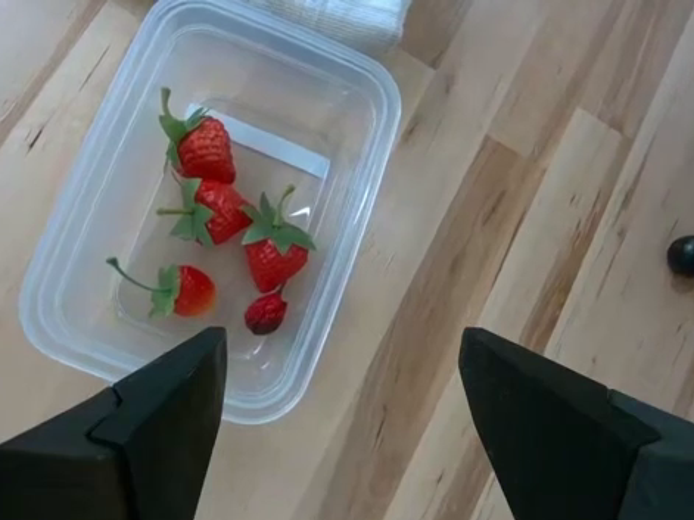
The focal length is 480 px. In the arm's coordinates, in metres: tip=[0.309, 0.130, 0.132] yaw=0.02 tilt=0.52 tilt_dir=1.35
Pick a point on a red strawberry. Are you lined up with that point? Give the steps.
Red strawberry: pixel (199, 140)
Where the gripper would land: (304, 348)
Offset right in the image ≈ -0.048 m
Offset up in the image ≈ 0.097 m
Image right, in the arm's axes = (cos(yaw), sin(yaw)) = (cos(0.02), sin(0.02)) = (1.000, 0.020)
Image up, in the arm's axes = (-sin(yaw), cos(yaw)) = (-0.020, 1.000)
Move = offset right · image right + offset up · image up = -0.048 · (1.000, 0.020) + 0.097 · (-0.020, 1.000) = (-0.050, 0.096) m
New position = tip + move = (0.309, 0.130) + (-0.050, 0.096) = (0.259, 0.226) m
Distance to move = √((-0.050)² + 0.096²) = 0.108 m
Lined up (within 0.02 m)? 0.108 ≥ 0.02, so no
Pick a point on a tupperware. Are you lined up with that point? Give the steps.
Tupperware: pixel (301, 95)
Where the gripper would land: (304, 348)
Offset right in the image ≈ 0.004 m
Offset up in the image ≈ 0.142 m
Image right, in the arm's axes = (cos(yaw), sin(yaw)) = (cos(0.02), sin(0.02)) = (1.000, 0.020)
Image up, in the arm's axes = (-sin(yaw), cos(yaw)) = (-0.020, 1.000)
Move = offset right · image right + offset up · image up = 0.004 · (1.000, 0.020) + 0.142 · (-0.020, 1.000) = (0.001, 0.142) m
New position = tip + move = (0.309, 0.130) + (0.001, 0.142) = (0.310, 0.272) m
Distance to move = √(0.001² + 0.142²) = 0.142 m
Lined up (within 0.02 m)? 0.142 ≥ 0.02, so no
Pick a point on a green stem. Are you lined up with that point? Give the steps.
Green stem: pixel (111, 260)
Where the gripper would land: (304, 348)
Offset right in the image ≈ -0.092 m
Offset up in the image ≈ 0.044 m
Image right, in the arm's axes = (cos(yaw), sin(yaw)) = (cos(0.02), sin(0.02)) = (1.000, 0.020)
Image up, in the arm's axes = (-sin(yaw), cos(yaw)) = (-0.020, 1.000)
Move = offset right · image right + offset up · image up = -0.092 · (1.000, 0.020) + 0.044 · (-0.020, 1.000) = (-0.093, 0.042) m
New position = tip + move = (0.309, 0.130) + (-0.093, 0.042) = (0.216, 0.172) m
Distance to move = √((-0.093)² + 0.042²) = 0.102 m
Lined up (within 0.02 m)? 0.102 ≥ 0.02, so no
